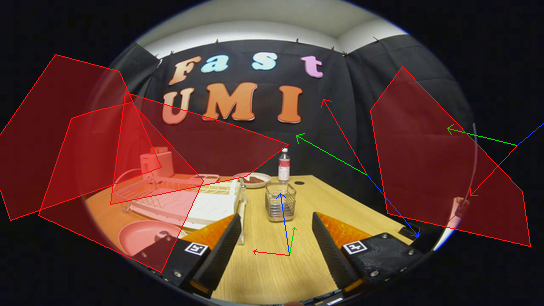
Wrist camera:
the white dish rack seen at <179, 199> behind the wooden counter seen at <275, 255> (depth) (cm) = 17.6
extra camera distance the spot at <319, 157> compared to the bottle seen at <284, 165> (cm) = 22.1
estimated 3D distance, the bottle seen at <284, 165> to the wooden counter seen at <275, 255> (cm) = 51.0
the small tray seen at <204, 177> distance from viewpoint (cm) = 65.6
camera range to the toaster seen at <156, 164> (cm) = 48.2
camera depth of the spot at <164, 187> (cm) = 44.6
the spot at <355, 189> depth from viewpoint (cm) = 87.5
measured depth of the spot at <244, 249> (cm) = 21.5
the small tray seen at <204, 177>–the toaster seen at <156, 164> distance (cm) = 27.2
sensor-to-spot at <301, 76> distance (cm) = 82.3
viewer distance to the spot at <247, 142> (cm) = 83.5
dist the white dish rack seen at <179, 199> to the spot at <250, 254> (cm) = 33.6
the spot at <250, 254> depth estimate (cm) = 20.1
